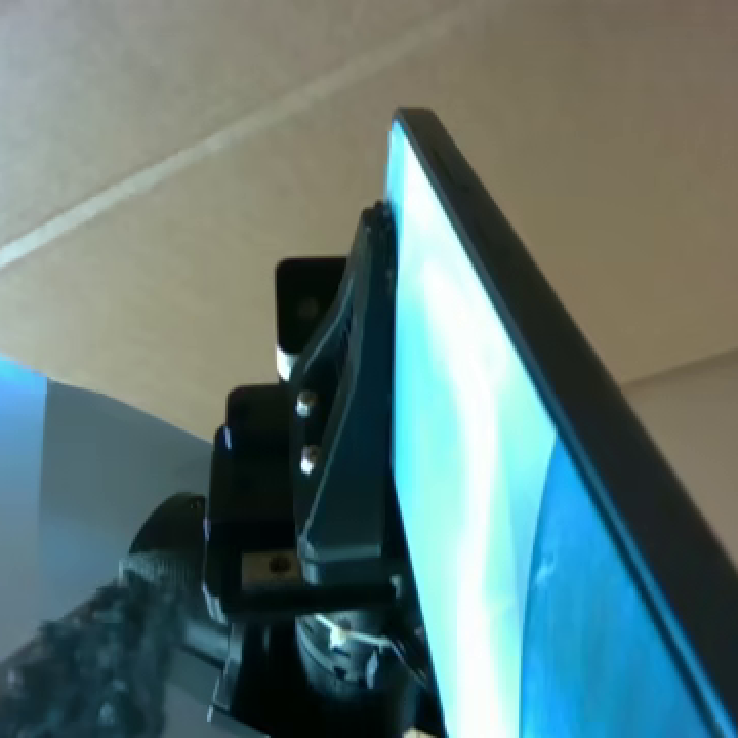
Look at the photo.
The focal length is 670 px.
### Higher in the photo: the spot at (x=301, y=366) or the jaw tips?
the spot at (x=301, y=366)

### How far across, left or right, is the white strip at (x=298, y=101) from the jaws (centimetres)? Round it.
left by 6 centimetres

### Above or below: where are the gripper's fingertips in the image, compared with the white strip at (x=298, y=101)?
below

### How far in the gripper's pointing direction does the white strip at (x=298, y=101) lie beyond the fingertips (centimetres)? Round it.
39 centimetres

